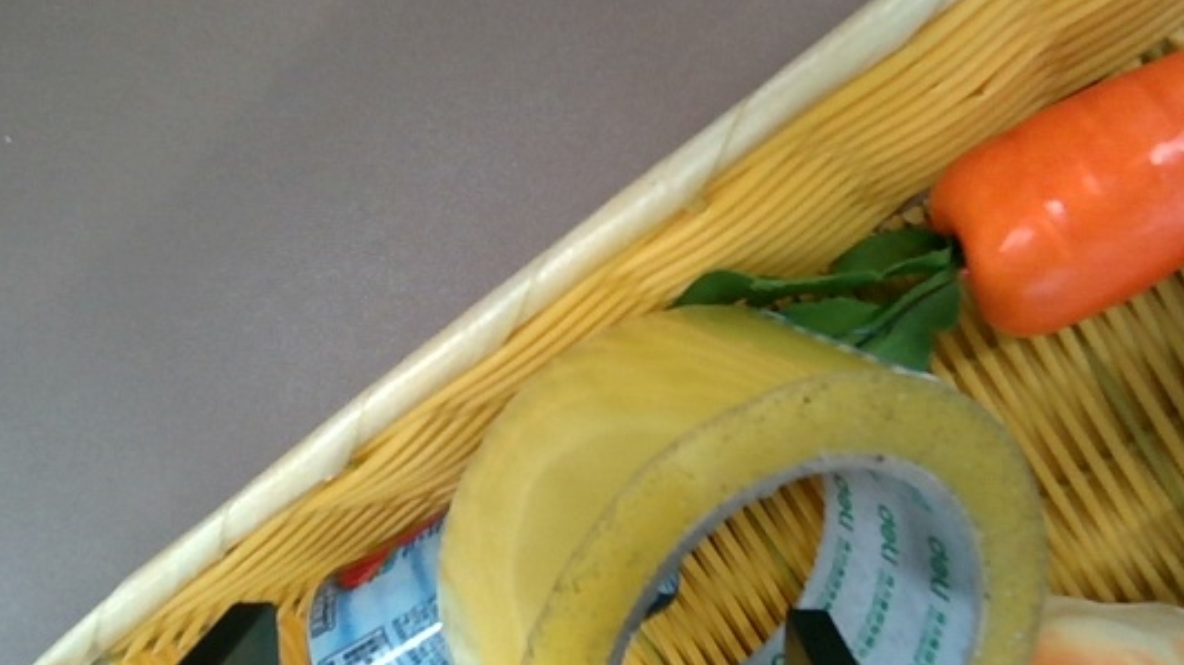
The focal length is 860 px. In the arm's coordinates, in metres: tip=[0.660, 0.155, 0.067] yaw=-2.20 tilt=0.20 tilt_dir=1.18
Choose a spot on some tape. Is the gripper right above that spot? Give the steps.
Tape: at (615, 510)
Going straight down, the gripper lands at: (538, 628)
Offset right in the picture ≈ 0.019 m
Offset up in the picture ≈ 0.036 m
Picture right, in the arm's axes = (cos(yaw), sin(yaw)) = (cos(-2.20), sin(-2.20)) = (-0.589, -0.808)
Picture up, in the arm's axes = (-sin(yaw), cos(yaw)) = (0.808, -0.589)
Move = offset right · picture right + offset up · picture up = 0.019 · (-0.589, -0.808) + 0.036 · (0.808, -0.589) = (0.018, -0.037) m
New position = tip + move = (0.660, 0.155) + (0.018, -0.037) = (0.678, 0.118) m
Length of the move = √(0.018² + (-0.037)²) = 0.041 m
Lined up (within 0.02 m)? 0.041 ≥ 0.02, so no
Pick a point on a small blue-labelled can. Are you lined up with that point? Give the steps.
Small blue-labelled can: at (379, 657)
Going straight down, the gripper lands at: (538, 628)
Offset right in the picture ≈ -0.041 m
Offset up in the picture ≈ -0.020 m
Picture right, in the arm's axes = (cos(yaw), sin(yaw)) = (cos(-2.20), sin(-2.20)) = (-0.589, -0.808)
Picture up, in the arm's axes = (-sin(yaw), cos(yaw)) = (0.808, -0.589)
Move = offset right · picture right + offset up · picture up = -0.041 · (-0.589, -0.808) + (-0.020) · (0.808, -0.589) = (0.008, 0.045) m
New position = tip + move = (0.660, 0.155) + (0.008, 0.045) = (0.668, 0.200) m
Length of the move = √(0.008² + 0.045²) = 0.046 m
Lined up (within 0.02 m)? 0.046 ≥ 0.02, so no
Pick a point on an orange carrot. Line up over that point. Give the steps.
Orange carrot: at (1122, 201)
Going straight down, the gripper lands at: (538, 628)
Offset right in the picture ≈ 0.106 m
Offset up in the picture ≈ 0.079 m
Picture right, in the arm's axes = (cos(yaw), sin(yaw)) = (cos(-2.20), sin(-2.20)) = (-0.589, -0.808)
Picture up, in the arm's axes = (-sin(yaw), cos(yaw)) = (0.808, -0.589)
Move = offset right · picture right + offset up · picture up = 0.106 · (-0.589, -0.808) + 0.079 · (0.808, -0.589) = (0.001, -0.132) m
New position = tip + move = (0.660, 0.155) + (0.001, -0.132) = (0.661, 0.023) m
Length of the move = √(0.001² + (-0.132)²) = 0.132 m
Lined up to begin with (within 0.02 m)? 0.132 ≥ 0.02, so no
